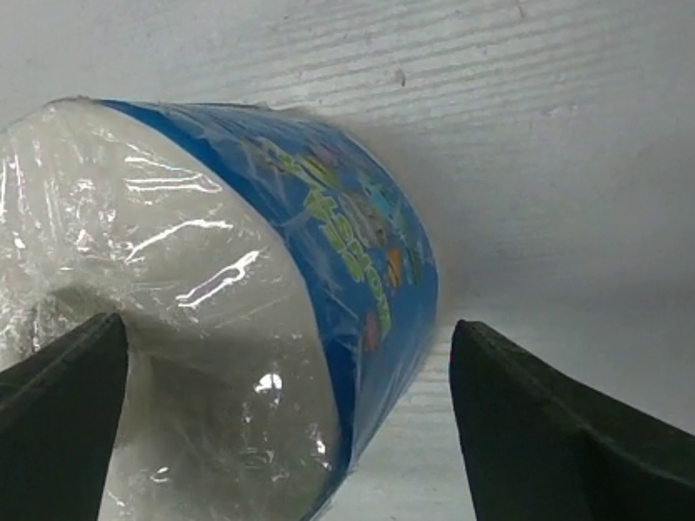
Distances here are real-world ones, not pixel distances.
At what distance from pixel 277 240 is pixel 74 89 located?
0.16m

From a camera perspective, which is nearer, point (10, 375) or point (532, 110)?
point (10, 375)

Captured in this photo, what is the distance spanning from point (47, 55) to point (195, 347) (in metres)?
0.17

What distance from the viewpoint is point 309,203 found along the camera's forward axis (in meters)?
0.15

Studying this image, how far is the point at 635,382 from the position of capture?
0.21 metres

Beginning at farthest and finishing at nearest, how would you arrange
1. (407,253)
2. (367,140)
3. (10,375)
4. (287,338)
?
(367,140) > (407,253) > (287,338) > (10,375)

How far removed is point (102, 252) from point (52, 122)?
0.091ft

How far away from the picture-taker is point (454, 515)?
0.24 meters

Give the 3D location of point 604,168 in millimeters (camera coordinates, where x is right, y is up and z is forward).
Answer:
(71, 26, 206)

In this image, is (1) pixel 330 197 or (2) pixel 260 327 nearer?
(2) pixel 260 327

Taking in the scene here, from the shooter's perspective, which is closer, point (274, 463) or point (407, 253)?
point (274, 463)

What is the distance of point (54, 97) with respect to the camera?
25.8 centimetres

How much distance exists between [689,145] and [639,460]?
0.472ft

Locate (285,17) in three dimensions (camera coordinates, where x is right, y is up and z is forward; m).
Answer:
(-0.020, 0.077, 0.226)

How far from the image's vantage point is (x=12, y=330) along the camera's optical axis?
15.0cm

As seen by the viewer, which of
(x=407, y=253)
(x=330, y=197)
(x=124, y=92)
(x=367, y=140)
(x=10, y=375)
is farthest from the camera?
(x=124, y=92)

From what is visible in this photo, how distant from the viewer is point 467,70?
212mm

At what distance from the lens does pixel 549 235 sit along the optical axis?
21.4 cm

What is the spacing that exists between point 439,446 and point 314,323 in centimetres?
12.1

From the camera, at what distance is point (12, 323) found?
0.15 m

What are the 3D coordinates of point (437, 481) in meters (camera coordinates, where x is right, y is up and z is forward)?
(0.029, -0.072, 0.239)

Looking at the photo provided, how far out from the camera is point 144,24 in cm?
24.2

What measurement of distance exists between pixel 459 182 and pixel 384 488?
0.10 meters
